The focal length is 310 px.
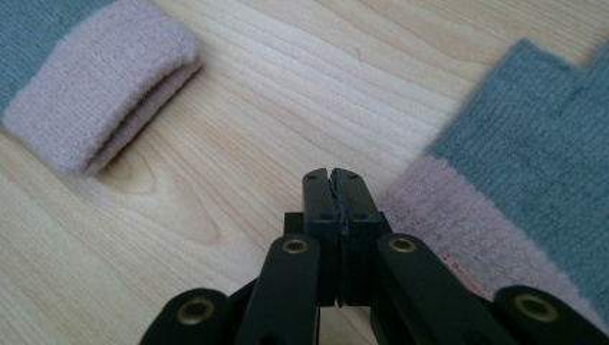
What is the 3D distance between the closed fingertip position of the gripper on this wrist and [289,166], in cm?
2.6

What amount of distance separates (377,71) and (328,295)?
10.1 centimetres

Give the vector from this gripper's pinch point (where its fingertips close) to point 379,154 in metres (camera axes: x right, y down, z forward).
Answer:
(0.023, -0.014, 0.017)

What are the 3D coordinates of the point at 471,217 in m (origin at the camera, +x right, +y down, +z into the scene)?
(0.063, 0.017, 0.118)

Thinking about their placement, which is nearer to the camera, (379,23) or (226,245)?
(226,245)

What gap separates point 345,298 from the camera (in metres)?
0.077

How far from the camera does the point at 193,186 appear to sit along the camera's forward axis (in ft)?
0.436

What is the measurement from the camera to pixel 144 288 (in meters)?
0.124

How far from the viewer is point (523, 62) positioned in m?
0.132

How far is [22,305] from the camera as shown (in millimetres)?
126

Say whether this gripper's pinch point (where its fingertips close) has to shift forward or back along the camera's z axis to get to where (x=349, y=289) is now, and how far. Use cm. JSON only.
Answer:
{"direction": "back", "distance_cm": 3.6}

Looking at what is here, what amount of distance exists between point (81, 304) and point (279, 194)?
9.1cm

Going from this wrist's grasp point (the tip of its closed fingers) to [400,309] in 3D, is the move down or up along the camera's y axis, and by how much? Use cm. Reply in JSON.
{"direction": "down", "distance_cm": 1.9}

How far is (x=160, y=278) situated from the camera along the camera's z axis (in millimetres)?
124

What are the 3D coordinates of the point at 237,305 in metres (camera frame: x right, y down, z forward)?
(-0.013, 0.026, 0.061)

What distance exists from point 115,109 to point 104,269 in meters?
0.065

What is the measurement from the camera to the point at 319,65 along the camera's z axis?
0.142 m

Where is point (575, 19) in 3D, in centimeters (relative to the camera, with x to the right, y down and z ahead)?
(11.9, -6.7, 13.7)

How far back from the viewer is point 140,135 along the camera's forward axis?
0.141 m

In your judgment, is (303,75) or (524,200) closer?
(524,200)

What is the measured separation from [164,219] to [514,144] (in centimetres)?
14.5

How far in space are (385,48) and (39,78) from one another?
6.01 inches

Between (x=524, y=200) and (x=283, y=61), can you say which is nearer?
(x=524, y=200)

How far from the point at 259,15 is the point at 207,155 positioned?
0.075m

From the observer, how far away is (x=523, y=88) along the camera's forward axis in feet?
0.423
